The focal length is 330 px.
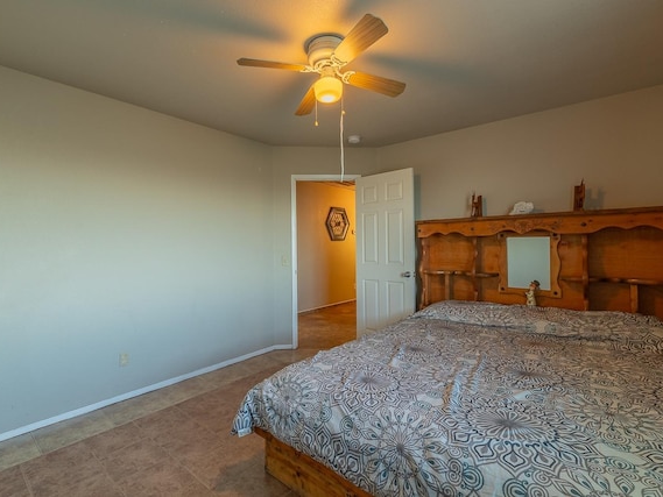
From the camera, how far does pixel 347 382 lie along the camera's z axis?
5.01 ft

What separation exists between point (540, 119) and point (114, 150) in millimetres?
3646

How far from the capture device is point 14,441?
2.06 meters

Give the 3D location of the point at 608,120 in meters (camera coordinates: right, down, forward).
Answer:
(2.20, -1.02, 2.72)

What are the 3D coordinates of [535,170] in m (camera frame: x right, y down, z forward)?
(1.83, -0.70, 3.04)

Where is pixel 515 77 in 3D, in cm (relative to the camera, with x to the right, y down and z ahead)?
(128, -120, 236)

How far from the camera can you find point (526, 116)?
308cm

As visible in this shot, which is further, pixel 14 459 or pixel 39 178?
pixel 39 178

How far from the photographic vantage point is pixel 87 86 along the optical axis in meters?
2.36

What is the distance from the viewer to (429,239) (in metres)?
3.53

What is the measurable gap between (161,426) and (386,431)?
1826 mm

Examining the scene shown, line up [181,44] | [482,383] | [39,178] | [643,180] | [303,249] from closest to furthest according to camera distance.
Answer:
[482,383] < [181,44] < [39,178] < [643,180] < [303,249]

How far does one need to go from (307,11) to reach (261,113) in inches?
54.1

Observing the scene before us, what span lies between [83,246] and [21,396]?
1075mm

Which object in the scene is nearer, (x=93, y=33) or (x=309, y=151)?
(x=93, y=33)

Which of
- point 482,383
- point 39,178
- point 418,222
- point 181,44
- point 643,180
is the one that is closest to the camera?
point 482,383

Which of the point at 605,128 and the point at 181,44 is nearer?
the point at 181,44

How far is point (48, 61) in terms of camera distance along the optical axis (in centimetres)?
201

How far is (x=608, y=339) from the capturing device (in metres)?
2.18

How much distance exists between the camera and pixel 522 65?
2.21m

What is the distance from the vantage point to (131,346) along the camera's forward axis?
8.84 feet

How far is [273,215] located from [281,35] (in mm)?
2303

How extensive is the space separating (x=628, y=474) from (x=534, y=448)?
0.70ft
